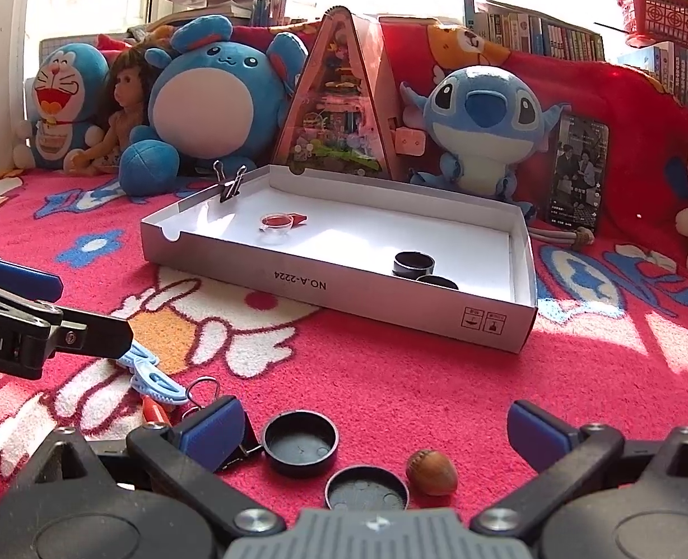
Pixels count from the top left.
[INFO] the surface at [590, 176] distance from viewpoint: 18.9 inches
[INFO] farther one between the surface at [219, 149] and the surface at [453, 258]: the surface at [219, 149]
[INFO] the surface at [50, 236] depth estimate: 14.4 inches
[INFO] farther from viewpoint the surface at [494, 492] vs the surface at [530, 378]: the surface at [530, 378]
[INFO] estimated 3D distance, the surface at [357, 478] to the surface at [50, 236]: 15.8 inches
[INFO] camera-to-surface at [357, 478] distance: 6.4 inches
